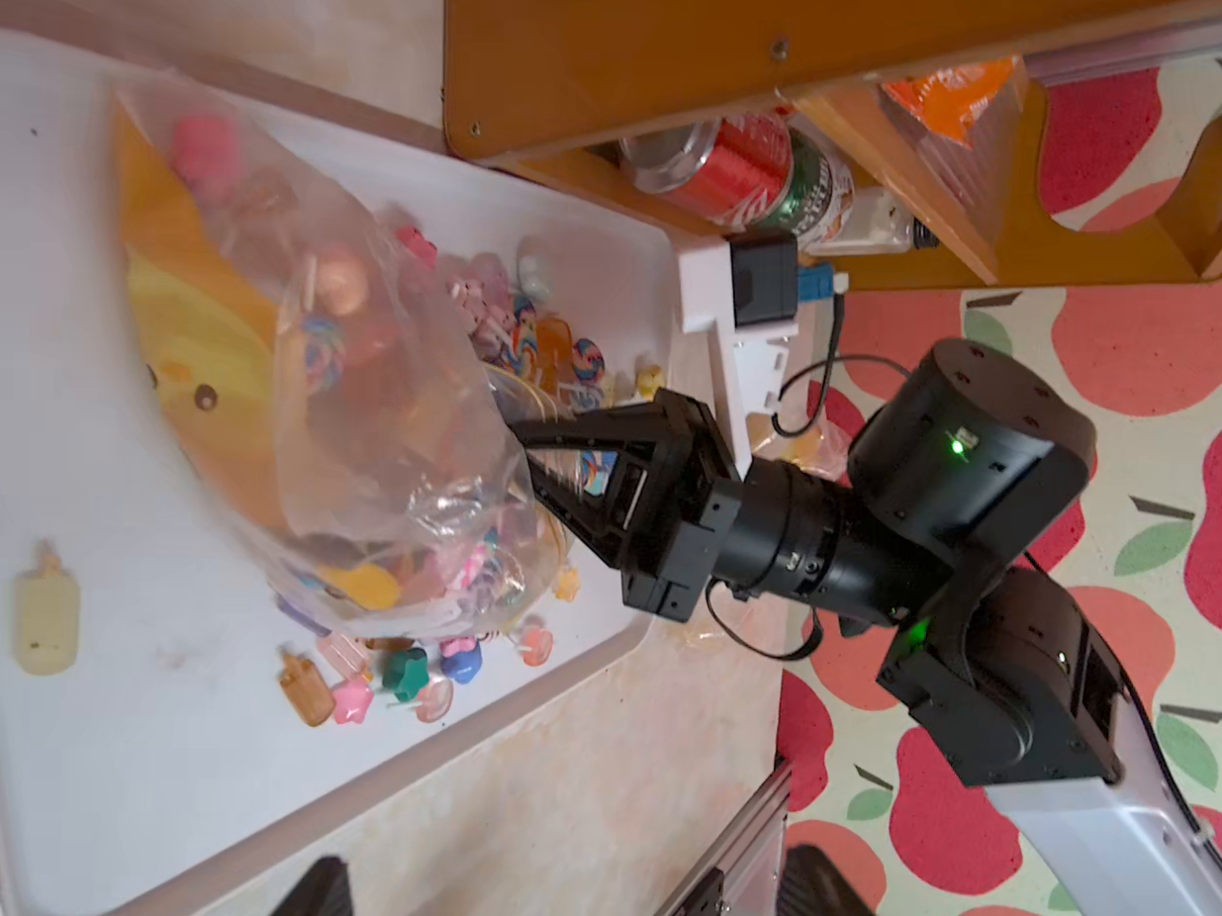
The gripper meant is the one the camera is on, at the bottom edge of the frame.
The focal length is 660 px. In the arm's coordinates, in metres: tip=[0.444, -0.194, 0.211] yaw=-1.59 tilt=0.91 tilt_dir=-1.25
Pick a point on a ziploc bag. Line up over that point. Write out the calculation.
Ziploc bag: at (274, 338)
Where the gripper would land: (93, 593)
Error right in the picture: about 0.037 m
Error up in the picture: about 0.075 m
Picture right, in the arm's axes = (cos(yaw), sin(yaw)) = (cos(-1.59), sin(-1.59)) = (-0.019, -1.000)
Picture up, in the arm's axes = (-sin(yaw), cos(yaw)) = (1.000, -0.019)
Move = error right * picture right + error up * picture up = 0.037 * (-0.019, -1.000) + 0.075 * (1.000, -0.019) = (0.074, -0.038) m
New position = tip + move = (0.444, -0.194) + (0.074, -0.038) = (0.518, -0.232) m
Distance to move = sqrt(0.074^2 + (-0.038)^2) = 0.083 m
Lined up before the move (within 0.02 m)? 0.083 >= 0.02, so no
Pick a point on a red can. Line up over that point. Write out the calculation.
Red can: at (716, 165)
Where the gripper would land: (93, 593)
Error right in the picture: about 0.272 m
Error up in the picture: about 0.159 m
Picture right, in the arm's axes = (cos(yaw), sin(yaw)) = (cos(-1.59), sin(-1.59)) = (-0.019, -1.000)
Picture up, in the arm's axes = (-sin(yaw), cos(yaw)) = (1.000, -0.019)
Move = error right * picture right + error up * picture up = 0.272 * (-0.019, -1.000) + 0.159 * (1.000, -0.019) = (0.154, -0.275) m
New position = tip + move = (0.444, -0.194) + (0.154, -0.275) = (0.598, -0.469) m
Distance to move = sqrt(0.154^2 + (-0.275)^2) = 0.315 m
Lined up before the move (within 0.02 m)? 0.315 >= 0.02, so no
